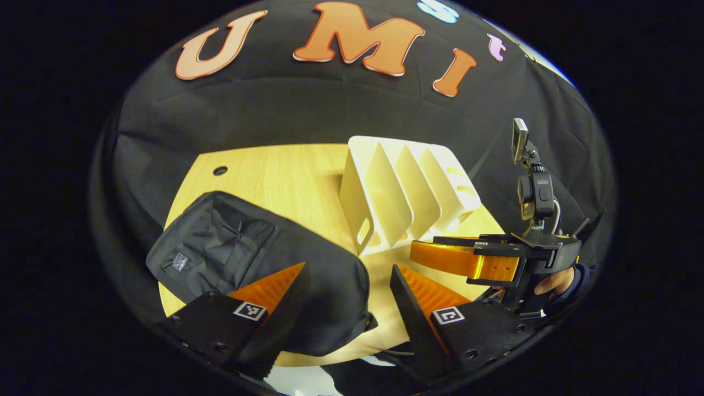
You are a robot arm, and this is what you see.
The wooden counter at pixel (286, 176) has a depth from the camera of 53.3 cm.
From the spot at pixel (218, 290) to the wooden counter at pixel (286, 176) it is 42.4 cm.
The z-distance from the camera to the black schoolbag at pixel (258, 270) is 28.3 cm.
